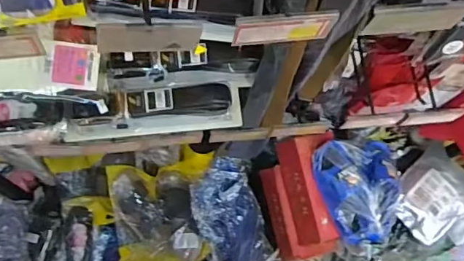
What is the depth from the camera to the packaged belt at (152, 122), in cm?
76.1
